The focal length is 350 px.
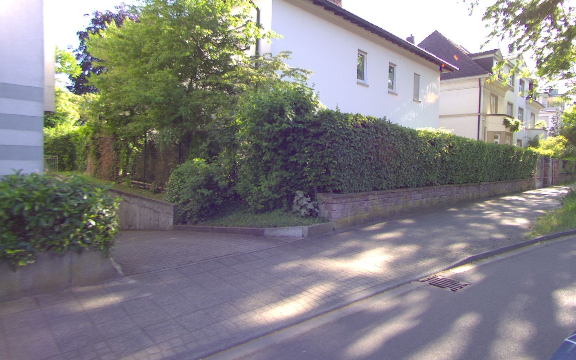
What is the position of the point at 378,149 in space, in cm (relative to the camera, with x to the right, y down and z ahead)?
(198, -66, 769)

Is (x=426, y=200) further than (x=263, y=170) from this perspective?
Yes

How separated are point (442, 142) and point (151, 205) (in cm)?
864

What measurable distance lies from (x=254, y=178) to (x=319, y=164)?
1809mm

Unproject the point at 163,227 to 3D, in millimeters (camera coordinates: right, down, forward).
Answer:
(-3410, 1262, 9781)

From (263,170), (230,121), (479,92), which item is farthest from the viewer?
(479,92)

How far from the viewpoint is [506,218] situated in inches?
353

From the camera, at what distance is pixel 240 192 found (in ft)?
27.7

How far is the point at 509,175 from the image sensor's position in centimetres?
1533

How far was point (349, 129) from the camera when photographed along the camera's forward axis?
6989 millimetres

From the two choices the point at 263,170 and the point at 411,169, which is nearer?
the point at 263,170

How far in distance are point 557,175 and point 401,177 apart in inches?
865

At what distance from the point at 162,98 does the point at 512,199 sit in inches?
492

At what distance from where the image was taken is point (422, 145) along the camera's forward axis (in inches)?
359

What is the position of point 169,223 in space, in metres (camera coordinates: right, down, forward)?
(-3.16, 1.11, 9.49)

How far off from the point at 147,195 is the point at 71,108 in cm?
2307

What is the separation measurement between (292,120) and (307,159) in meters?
0.83

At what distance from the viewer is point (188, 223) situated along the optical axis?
8.90 m

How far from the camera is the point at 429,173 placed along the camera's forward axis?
32.1ft

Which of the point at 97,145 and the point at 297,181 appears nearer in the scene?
the point at 297,181

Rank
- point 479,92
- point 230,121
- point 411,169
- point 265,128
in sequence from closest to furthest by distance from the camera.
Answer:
1. point 265,128
2. point 411,169
3. point 230,121
4. point 479,92

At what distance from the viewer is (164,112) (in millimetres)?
10246

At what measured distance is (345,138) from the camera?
273 inches
